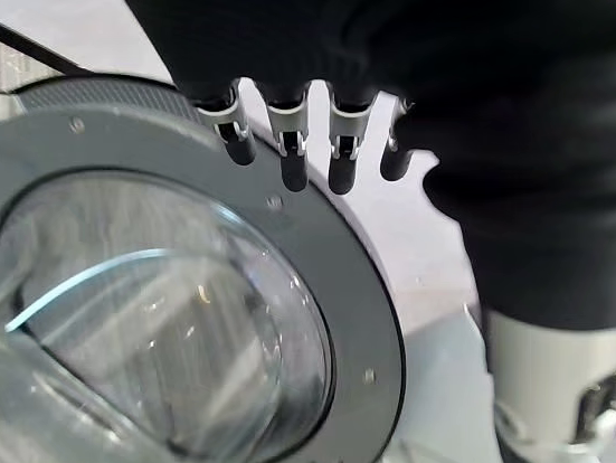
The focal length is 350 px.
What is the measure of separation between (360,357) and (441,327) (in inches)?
4.31

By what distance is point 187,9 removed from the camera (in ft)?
0.208

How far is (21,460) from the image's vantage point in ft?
0.972

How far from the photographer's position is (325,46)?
0.219 ft

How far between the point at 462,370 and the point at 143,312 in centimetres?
27.2

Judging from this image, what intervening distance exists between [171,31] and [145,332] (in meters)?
0.253

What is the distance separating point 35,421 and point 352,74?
37.2 cm

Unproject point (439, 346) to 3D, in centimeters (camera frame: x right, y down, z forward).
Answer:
(12.4, 10.8, 31.8)

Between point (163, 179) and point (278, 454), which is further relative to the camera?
point (278, 454)

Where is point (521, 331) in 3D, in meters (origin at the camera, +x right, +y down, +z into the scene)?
(0.041, 0.019, 0.064)

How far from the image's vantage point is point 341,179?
6.48 inches

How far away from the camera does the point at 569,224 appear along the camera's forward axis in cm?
5.0

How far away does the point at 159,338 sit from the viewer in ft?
0.895

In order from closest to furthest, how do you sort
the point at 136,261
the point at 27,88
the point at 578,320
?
1. the point at 578,320
2. the point at 27,88
3. the point at 136,261

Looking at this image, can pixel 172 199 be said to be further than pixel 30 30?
No

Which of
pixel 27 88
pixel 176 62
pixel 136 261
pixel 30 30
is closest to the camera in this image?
pixel 176 62

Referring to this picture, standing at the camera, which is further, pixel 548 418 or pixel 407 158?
pixel 407 158

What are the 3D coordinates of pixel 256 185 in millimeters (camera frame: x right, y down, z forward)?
(-32, -29, 219)

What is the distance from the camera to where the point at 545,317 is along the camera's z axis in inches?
2.34

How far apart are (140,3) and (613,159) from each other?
8.0cm

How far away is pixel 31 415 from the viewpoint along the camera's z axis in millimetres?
291

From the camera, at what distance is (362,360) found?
25.5cm

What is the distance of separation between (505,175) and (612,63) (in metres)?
0.018
